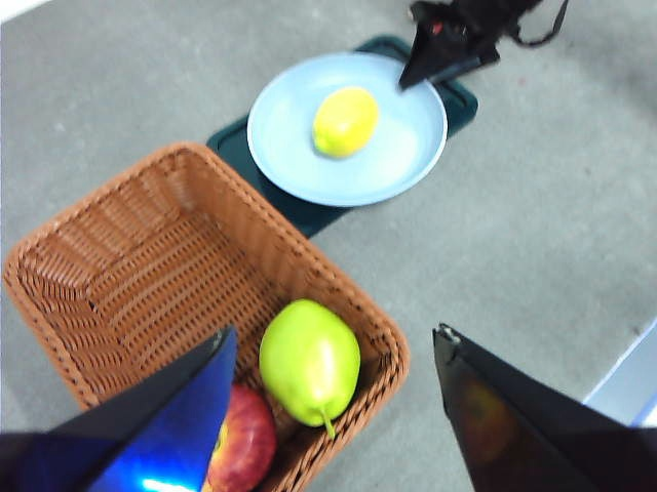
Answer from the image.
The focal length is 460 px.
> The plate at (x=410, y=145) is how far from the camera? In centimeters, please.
About 48.2 cm from the camera.
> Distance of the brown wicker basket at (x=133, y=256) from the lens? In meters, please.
Looks like 0.431 m.
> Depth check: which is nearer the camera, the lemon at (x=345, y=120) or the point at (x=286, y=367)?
It's the point at (x=286, y=367).
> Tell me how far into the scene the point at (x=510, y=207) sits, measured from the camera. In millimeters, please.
Roughly 453 mm from the viewpoint.
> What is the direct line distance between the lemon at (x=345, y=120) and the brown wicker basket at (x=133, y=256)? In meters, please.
Looks like 0.233 m.
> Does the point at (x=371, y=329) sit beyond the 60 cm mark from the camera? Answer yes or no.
No
